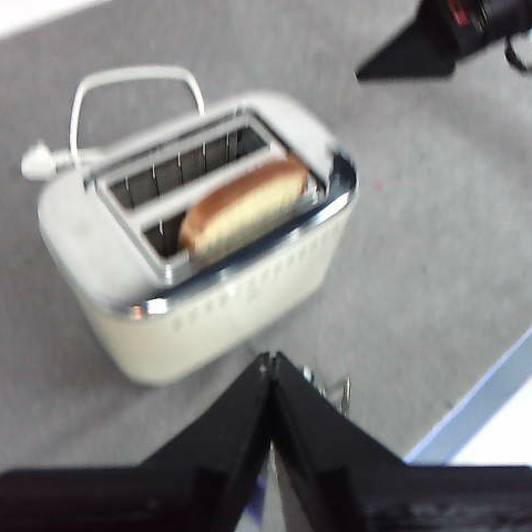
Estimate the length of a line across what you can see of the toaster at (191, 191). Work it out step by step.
Real size ≈ 25.4 cm
Edges: (61, 271), (314, 118)
Size in the image = √((314 − 61)² + (271 − 118)²) = 296 px
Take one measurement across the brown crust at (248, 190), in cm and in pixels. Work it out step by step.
Real size ≈ 10.4 cm
Edges: (180, 235), (297, 159)
Size in the image = √((297 − 180)² + (235 − 159)²) = 140 px
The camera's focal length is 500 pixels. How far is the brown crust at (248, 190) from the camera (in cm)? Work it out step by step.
Distance = focal length × real size ÷ size in the image = 500 × 10.4 ÷ 140 = 37.1 cm
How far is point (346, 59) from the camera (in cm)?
78.4
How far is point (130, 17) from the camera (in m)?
0.78
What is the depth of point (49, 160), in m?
0.59
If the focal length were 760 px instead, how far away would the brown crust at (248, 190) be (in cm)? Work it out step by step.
Distance = focal length × real size ÷ size in the image = 760 × 10.4 ÷ 140 = 56.5 cm
